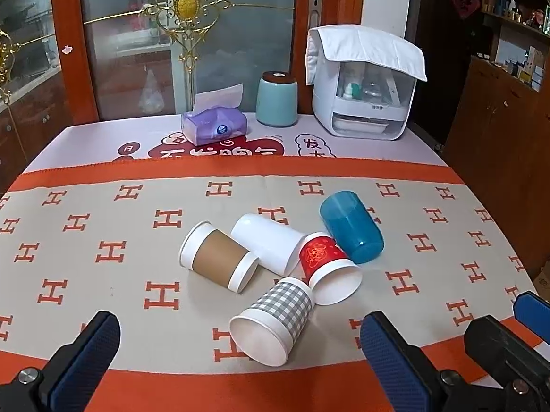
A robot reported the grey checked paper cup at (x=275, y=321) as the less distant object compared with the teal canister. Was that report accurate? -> Yes.
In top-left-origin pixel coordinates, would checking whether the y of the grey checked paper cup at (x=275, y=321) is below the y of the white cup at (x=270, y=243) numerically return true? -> No.
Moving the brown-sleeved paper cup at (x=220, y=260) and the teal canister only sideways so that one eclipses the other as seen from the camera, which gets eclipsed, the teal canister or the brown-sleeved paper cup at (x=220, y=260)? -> The teal canister.
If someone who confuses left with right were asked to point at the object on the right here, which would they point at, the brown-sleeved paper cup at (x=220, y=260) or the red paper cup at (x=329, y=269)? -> The brown-sleeved paper cup.
